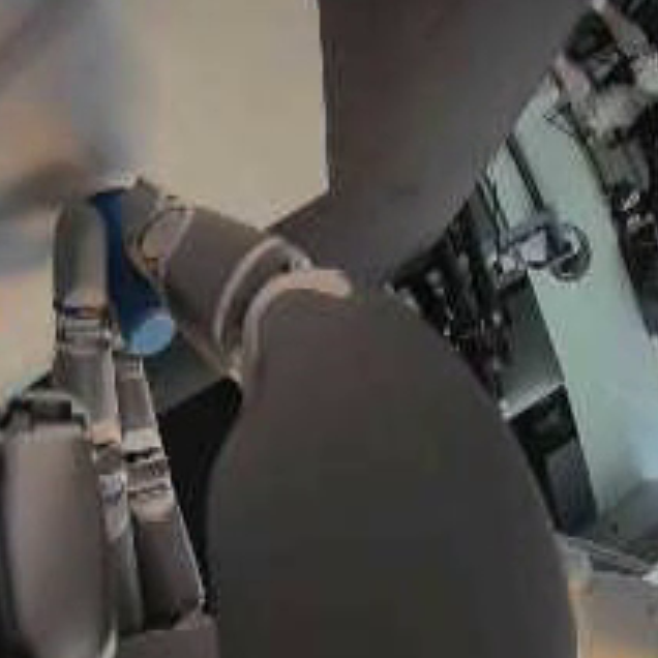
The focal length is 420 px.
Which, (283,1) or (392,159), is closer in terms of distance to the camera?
(283,1)

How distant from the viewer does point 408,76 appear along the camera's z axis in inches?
6.99

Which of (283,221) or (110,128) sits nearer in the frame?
(110,128)

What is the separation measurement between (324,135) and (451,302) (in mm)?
454

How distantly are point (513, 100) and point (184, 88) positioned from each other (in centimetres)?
23.6

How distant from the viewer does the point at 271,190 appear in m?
0.195

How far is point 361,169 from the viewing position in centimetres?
23.4

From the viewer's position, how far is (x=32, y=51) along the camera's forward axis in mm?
66

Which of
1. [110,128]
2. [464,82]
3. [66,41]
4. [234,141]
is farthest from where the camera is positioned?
[464,82]

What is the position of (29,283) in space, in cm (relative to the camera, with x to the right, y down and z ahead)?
(-10.9, -1.6, 12.7)

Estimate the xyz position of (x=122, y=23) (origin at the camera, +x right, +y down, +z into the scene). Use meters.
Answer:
(-0.043, -0.058, 0.078)

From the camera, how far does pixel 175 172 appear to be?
0.448ft

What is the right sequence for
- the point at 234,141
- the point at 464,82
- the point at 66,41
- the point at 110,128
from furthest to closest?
1. the point at 464,82
2. the point at 234,141
3. the point at 110,128
4. the point at 66,41

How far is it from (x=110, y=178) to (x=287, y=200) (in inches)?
4.38

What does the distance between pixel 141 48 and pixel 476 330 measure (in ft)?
1.835

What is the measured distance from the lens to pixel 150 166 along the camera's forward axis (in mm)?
124

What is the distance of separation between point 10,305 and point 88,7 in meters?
0.108

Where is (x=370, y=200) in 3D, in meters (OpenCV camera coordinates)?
(0.031, -0.071, 0.290)

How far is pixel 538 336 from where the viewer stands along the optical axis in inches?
57.45

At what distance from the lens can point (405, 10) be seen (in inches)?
5.44

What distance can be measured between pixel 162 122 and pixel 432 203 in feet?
0.997

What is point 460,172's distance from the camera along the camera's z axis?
1.125 ft
